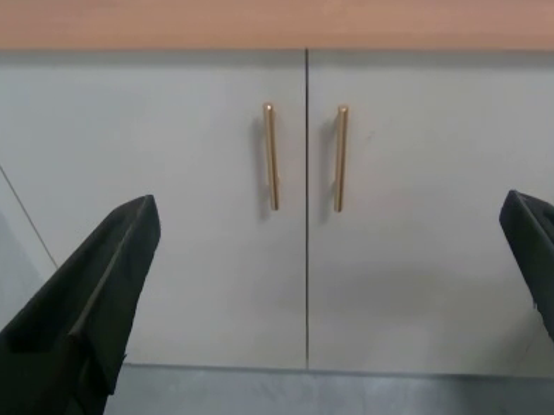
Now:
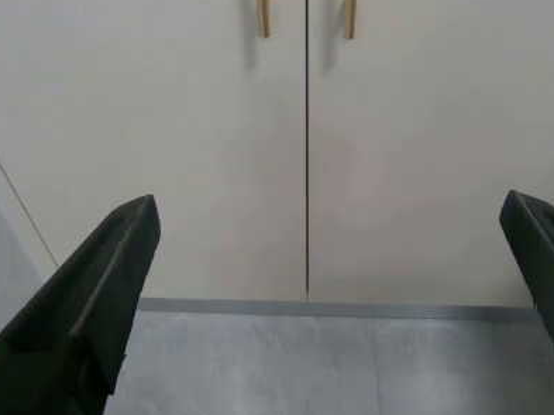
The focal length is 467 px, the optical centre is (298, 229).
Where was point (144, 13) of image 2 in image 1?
[183, 188]
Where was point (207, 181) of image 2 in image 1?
[227, 288]
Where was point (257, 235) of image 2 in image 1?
[265, 323]
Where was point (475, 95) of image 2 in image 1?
[437, 239]
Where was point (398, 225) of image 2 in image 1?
[381, 318]
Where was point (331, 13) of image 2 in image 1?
[325, 190]
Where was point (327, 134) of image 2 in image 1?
[323, 261]
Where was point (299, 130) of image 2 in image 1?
[301, 258]
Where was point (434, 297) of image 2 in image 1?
[413, 367]
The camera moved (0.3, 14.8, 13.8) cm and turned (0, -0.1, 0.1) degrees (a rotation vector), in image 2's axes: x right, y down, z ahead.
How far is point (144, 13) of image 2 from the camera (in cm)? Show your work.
In image 1: (183, 188)
Lens distortion: small
With the camera's turn undone = (183, 188) rotated by (0, 0.1, -0.1) degrees = (184, 188)
Shift in y = 188 − 13 = 175 px
Pixels from centre = 188 − 229 = -41 px
Depth = (focal length × move down − pixels from centre × move ahead) / shift = (467 × 14.8 − (-41) × 13.8) / 175 = (6911.6 − (-565.8)) / 175 = 7477.4 / 175 = 42.7 cm
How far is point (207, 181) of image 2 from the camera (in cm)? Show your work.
In image 1: (227, 288)
Lens distortion: small
With the camera's turn undone = (227, 288) rotated by (0, 0.1, -0.1) degrees = (228, 288)
Shift in y = 288 − 181 = 107 px
Pixels from centre = 288 − 229 = 59 px
Depth = (focal length × move down − pixels from centre × move ahead) / shift = (467 × 14.8 − 59 × 13.8) / 107 = (6911.6 − 814.2) / 107 = 6097.4 / 107 = 57.0 cm
